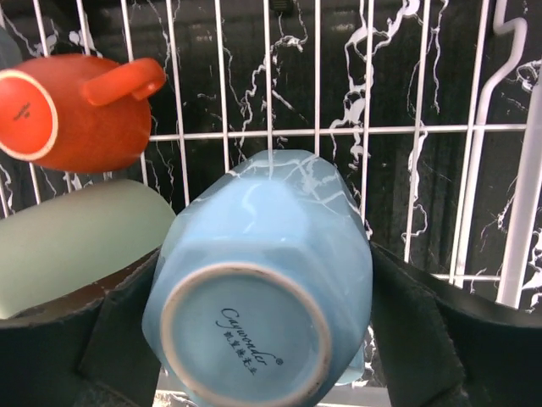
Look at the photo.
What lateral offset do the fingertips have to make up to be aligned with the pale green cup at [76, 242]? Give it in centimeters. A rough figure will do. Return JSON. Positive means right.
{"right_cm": -8}
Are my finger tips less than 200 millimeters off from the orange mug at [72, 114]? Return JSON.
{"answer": true}
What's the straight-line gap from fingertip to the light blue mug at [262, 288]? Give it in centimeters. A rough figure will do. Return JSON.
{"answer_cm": 7}
